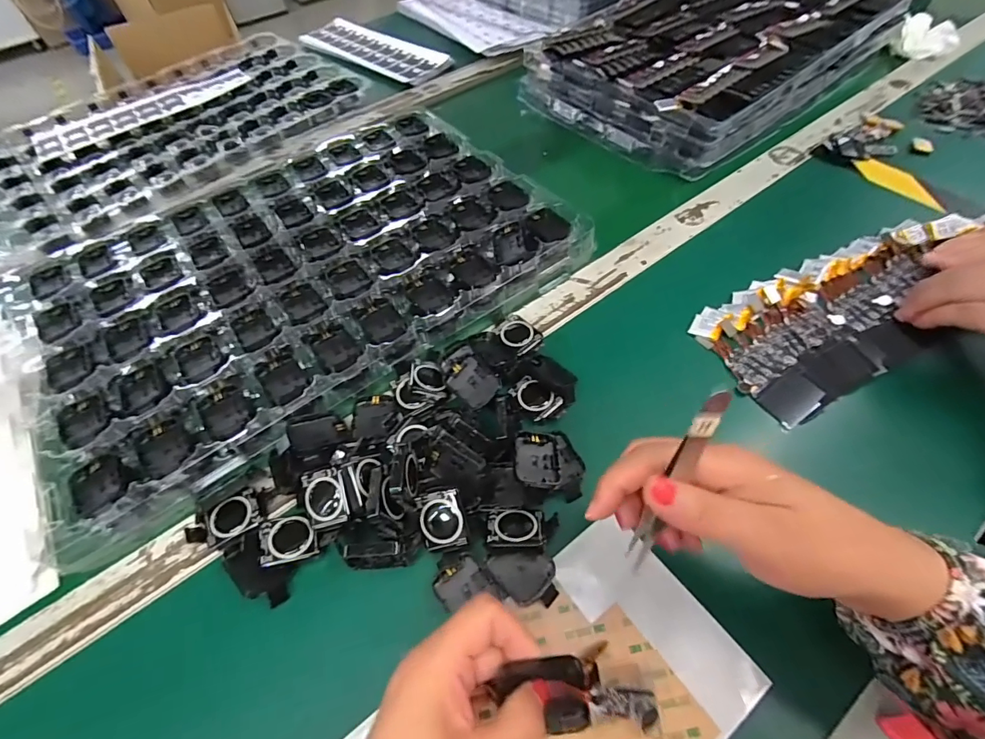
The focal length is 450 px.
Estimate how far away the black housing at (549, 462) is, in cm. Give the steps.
Edge pixels: (513, 466), (585, 466)
True size ~ 5.1 cm
Size in pixels = 585 - 513 = 72 px
Depth = focal length * true size / size in pixels = 450 * 5.1 / 72 = 31.9 cm
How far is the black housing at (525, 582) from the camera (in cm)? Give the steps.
Edge pixels: (486, 568), (556, 569)
True size ~ 4.4 cm
Size in pixels = sqrt((556 - 486)**2 + (569 - 568)**2) = 70 px
Depth = focal length * true size / size in pixels = 450 * 4.4 / 70 = 28.3 cm
